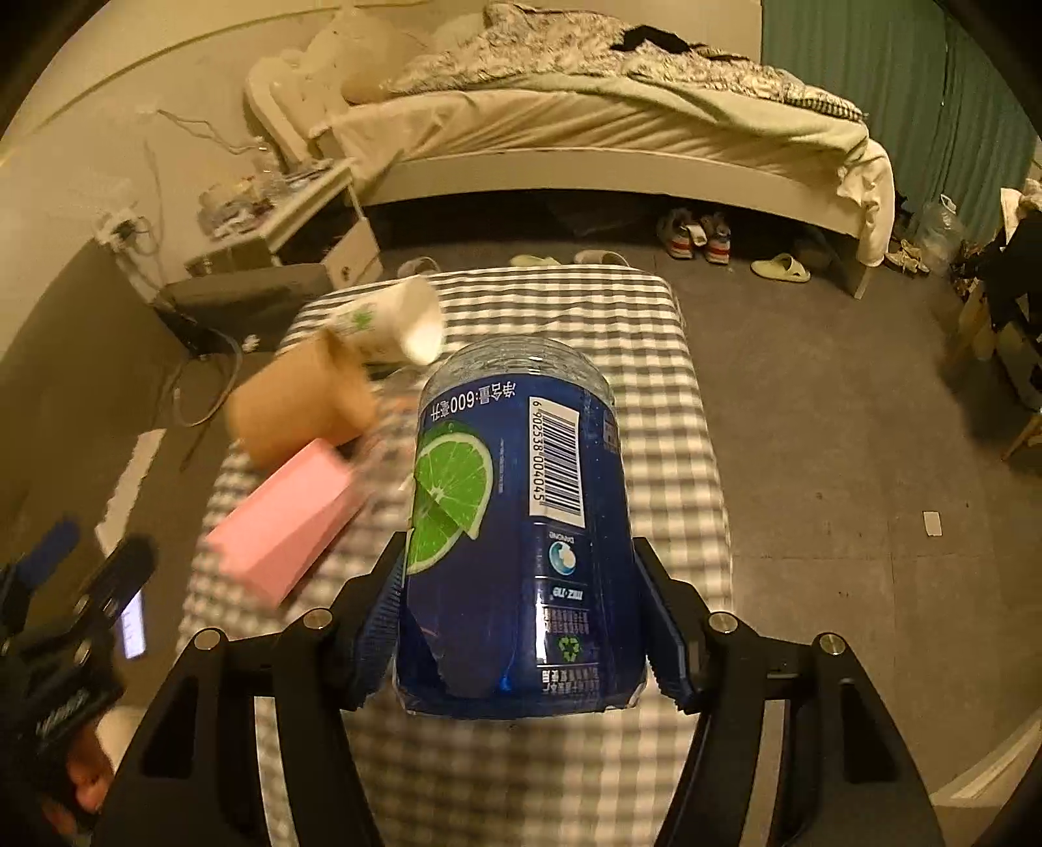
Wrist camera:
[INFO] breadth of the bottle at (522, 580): 5.7 centimetres.
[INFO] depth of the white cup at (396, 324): 27.0 centimetres.
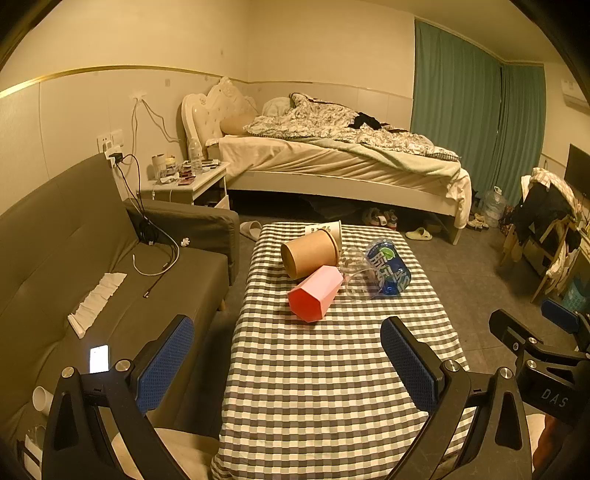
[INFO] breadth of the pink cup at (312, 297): 5.8 centimetres.
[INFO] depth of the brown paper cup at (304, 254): 40.8 centimetres.
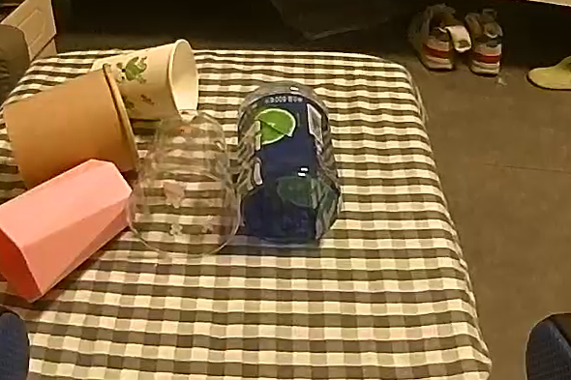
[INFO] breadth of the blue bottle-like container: 6.7 centimetres.
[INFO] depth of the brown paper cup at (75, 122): 40.9 centimetres.
